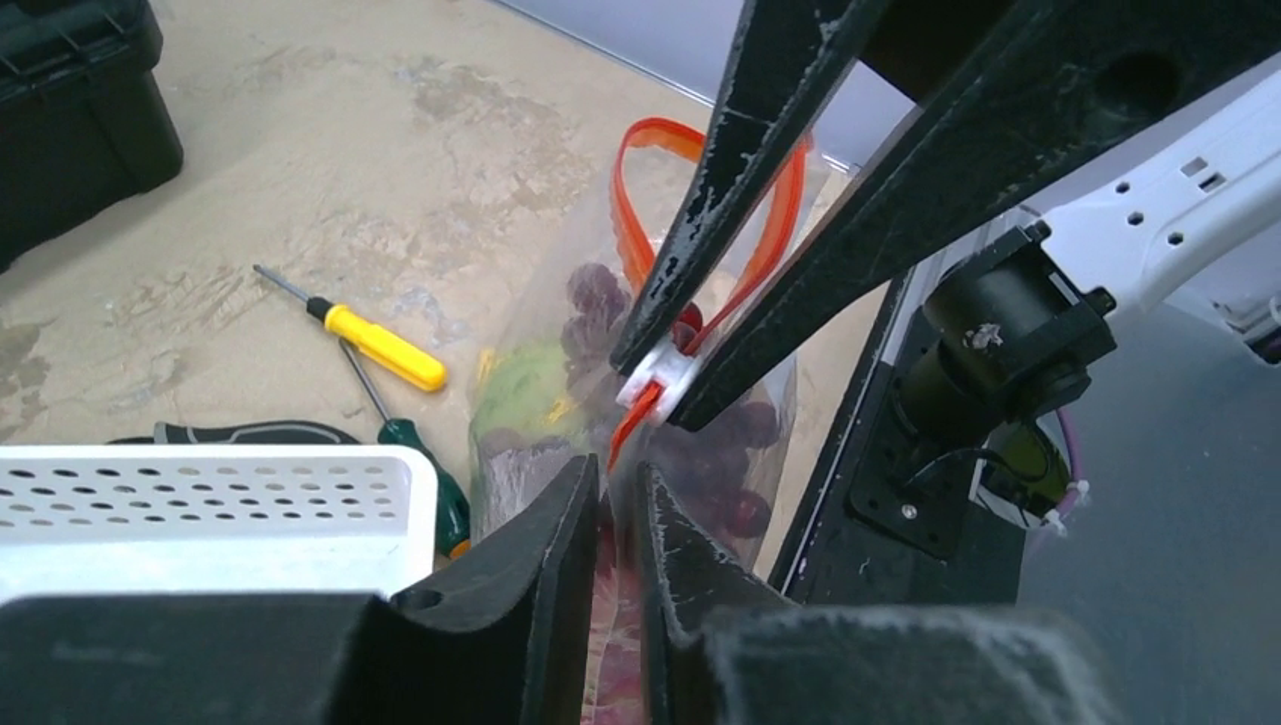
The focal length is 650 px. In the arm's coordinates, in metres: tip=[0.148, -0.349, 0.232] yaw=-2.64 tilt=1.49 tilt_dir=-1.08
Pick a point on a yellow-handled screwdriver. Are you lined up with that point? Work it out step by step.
Yellow-handled screwdriver: at (384, 348)
Spot straight below the gripper: (616, 473)
Offset right in the image ≈ -0.121 m
Offset up in the image ≈ 0.172 m
Image right, in the arm's axes = (cos(yaw), sin(yaw)) = (cos(-2.64), sin(-2.64)) = (-0.877, -0.481)
Image up, in the arm's axes = (-sin(yaw), cos(yaw)) = (0.481, -0.877)
Move = offset right · image right + offset up · image up = -0.121 · (-0.877, -0.481) + 0.172 · (0.481, -0.877) = (0.189, -0.093) m
New position = tip + move = (0.148, -0.349) + (0.189, -0.093) = (0.337, -0.442) m
Length of the move = √(0.189² + (-0.093)²) = 0.211 m
Lined up (within 0.02 m)? 0.211 ≥ 0.02, so no
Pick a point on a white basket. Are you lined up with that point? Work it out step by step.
White basket: at (126, 517)
Spot straight below the gripper: (616, 473)
Offset right in the image ≈ -0.207 m
Offset up in the image ≈ 0.053 m (measured parallel to the ground, though from here the point appears below the landing spot)
Image right, in the arm's axes = (cos(yaw), sin(yaw)) = (cos(-2.64), sin(-2.64)) = (-0.877, -0.481)
Image up, in the arm's axes = (-sin(yaw), cos(yaw)) = (0.481, -0.877)
Move = offset right · image right + offset up · image up = -0.207 · (-0.877, -0.481) + 0.053 · (0.481, -0.877) = (0.207, 0.053) m
New position = tip + move = (0.148, -0.349) + (0.207, 0.053) = (0.355, -0.296) m
Length of the move = √(0.207² + 0.053²) = 0.214 m
Lined up (within 0.02 m)? 0.214 ≥ 0.02, so no
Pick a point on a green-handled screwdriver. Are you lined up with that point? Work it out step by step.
Green-handled screwdriver: at (398, 429)
Spot straight below the gripper: (616, 473)
Offset right in the image ≈ -0.102 m
Offset up in the image ≈ 0.118 m
Image right, in the arm's axes = (cos(yaw), sin(yaw)) = (cos(-2.64), sin(-2.64)) = (-0.877, -0.481)
Image up, in the arm's axes = (-sin(yaw), cos(yaw)) = (0.481, -0.877)
Move = offset right · image right + offset up · image up = -0.102 · (-0.877, -0.481) + 0.118 · (0.481, -0.877) = (0.146, -0.054) m
New position = tip + move = (0.148, -0.349) + (0.146, -0.054) = (0.294, -0.403) m
Length of the move = √(0.146² + (-0.054)²) = 0.156 m
Lined up (within 0.02 m)? 0.156 ≥ 0.02, so no
